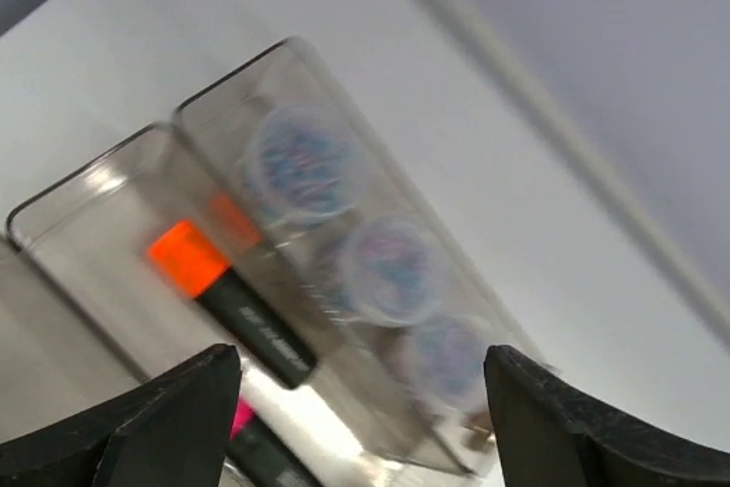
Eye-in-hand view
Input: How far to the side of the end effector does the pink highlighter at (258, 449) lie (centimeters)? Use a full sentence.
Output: Measured left/right from the fingertips, the pink highlighter at (258, 449) sits 5.7 centimeters left.
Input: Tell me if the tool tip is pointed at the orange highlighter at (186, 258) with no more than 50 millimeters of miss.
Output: No.
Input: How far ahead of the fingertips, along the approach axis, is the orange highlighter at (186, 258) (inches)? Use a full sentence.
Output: For the fingertips to be even with the orange highlighter at (186, 258), the arm must advance 4.1 inches.
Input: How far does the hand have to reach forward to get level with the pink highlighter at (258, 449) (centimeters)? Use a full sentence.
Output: Depth-wise, along the approach, the pink highlighter at (258, 449) lies in front of the fingers by 3.3 centimeters.
